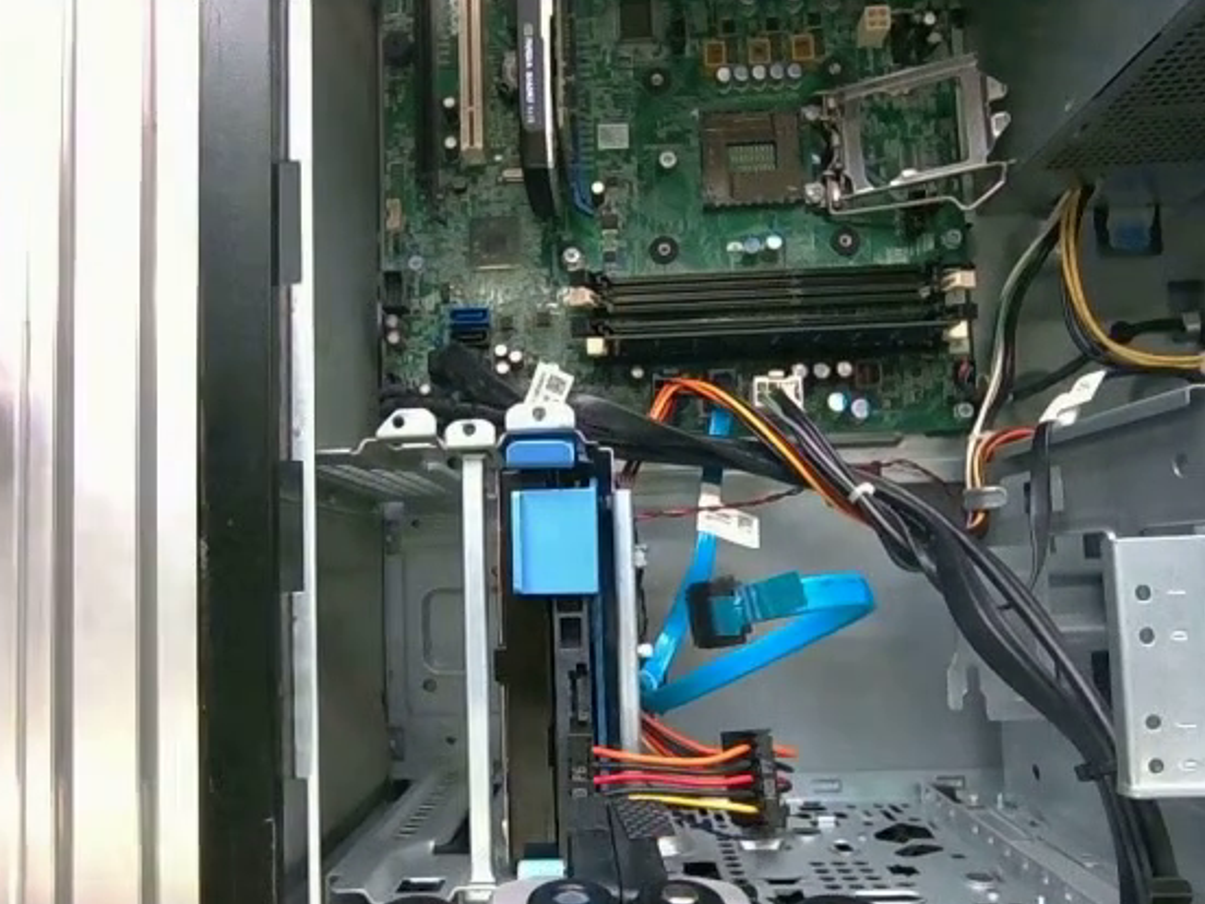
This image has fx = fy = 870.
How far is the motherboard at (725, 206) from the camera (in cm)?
36.1
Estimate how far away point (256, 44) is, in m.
0.21
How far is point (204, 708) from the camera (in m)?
0.20
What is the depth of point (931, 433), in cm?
35.8
